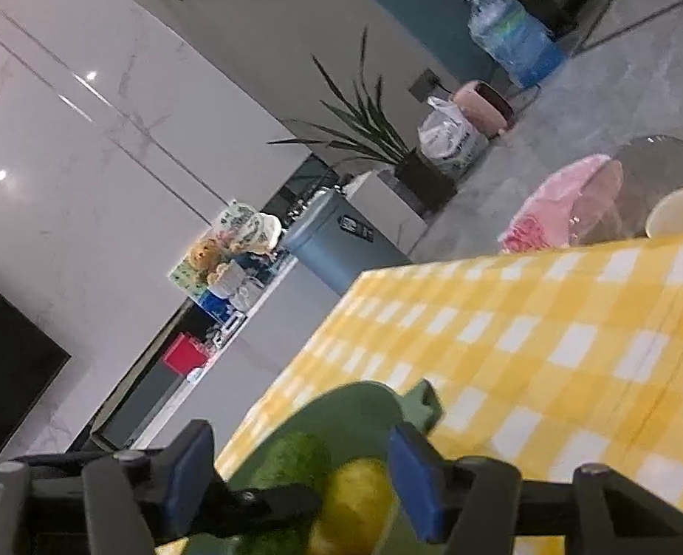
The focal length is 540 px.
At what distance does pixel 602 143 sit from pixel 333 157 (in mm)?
1122

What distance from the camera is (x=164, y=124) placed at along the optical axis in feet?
6.49

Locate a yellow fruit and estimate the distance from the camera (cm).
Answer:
(354, 507), 26.7 cm

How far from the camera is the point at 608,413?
0.25 meters

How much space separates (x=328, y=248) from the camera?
1678 millimetres

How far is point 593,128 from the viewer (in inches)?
58.84

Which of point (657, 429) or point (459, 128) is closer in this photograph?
point (657, 429)

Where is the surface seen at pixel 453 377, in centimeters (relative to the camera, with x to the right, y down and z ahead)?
(8.2, 7.1, 39.2)

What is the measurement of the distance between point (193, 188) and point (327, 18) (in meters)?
0.95

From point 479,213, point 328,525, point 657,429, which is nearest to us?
point 657,429

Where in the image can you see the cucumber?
(292, 459)

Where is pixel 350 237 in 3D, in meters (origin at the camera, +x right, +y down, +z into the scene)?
(0.027, -0.121, 1.682)

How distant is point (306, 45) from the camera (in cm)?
217.7

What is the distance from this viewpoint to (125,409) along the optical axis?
1932 millimetres

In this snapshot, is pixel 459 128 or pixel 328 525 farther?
pixel 459 128

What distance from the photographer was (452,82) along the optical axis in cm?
240.6

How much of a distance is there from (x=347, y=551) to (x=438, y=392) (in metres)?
0.16

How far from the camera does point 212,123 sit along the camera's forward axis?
204.1cm

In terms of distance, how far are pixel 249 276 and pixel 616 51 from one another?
1.59 meters
